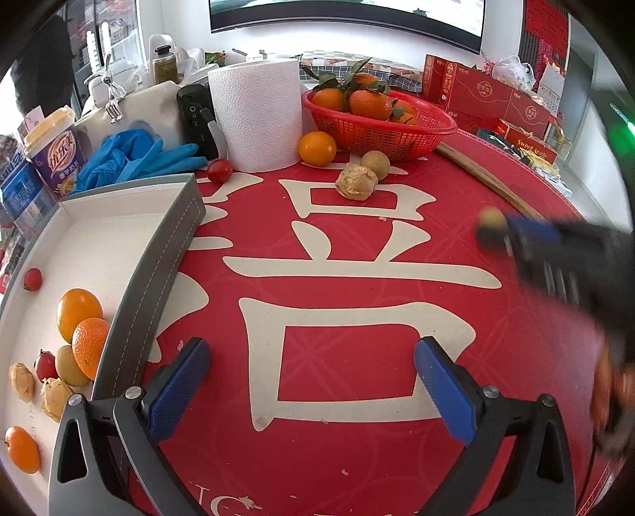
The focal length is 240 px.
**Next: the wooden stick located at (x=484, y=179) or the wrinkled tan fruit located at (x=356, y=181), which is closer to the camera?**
It looks like the wrinkled tan fruit is nearer.

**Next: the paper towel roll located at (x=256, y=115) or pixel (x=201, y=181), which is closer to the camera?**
It looks like the paper towel roll located at (x=256, y=115) is nearer.

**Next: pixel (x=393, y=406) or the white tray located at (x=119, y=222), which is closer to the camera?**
It looks like pixel (x=393, y=406) is nearer.

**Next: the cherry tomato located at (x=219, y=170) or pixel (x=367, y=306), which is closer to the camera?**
It looks like pixel (x=367, y=306) is nearer.

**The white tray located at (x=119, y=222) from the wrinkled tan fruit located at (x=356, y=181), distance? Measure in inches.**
approx 7.9 inches

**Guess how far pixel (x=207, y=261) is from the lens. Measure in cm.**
That's 14.1 centimetres.

